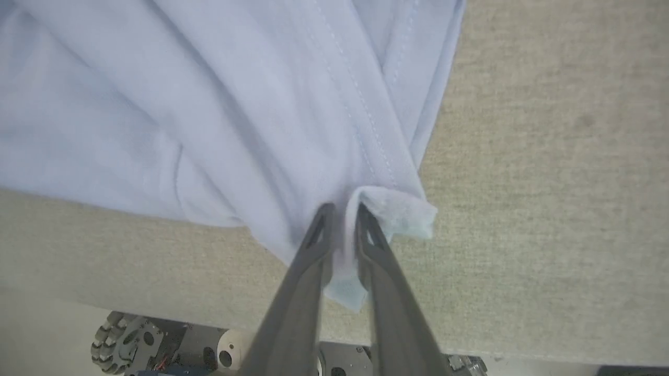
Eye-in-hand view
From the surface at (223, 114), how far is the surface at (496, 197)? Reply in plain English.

About 12.5 centimetres.

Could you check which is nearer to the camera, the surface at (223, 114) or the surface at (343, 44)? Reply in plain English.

The surface at (343, 44), by the look of it.

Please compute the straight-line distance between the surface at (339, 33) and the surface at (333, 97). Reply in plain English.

Looks like 2.4 centimetres.

